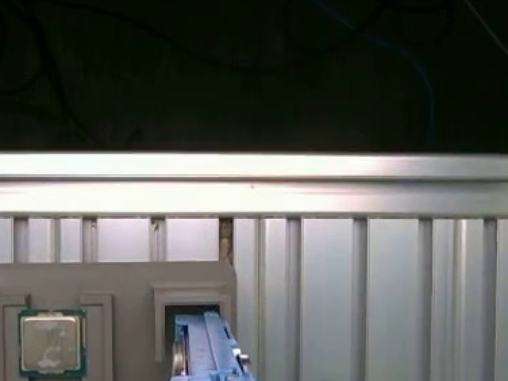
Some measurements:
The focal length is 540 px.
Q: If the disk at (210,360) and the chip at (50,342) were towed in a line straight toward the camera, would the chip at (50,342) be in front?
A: no
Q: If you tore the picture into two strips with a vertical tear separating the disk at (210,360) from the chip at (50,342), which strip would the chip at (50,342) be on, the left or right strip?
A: left
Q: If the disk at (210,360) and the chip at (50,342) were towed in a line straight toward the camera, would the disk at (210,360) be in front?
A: yes
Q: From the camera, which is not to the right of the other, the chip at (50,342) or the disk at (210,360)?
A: the chip
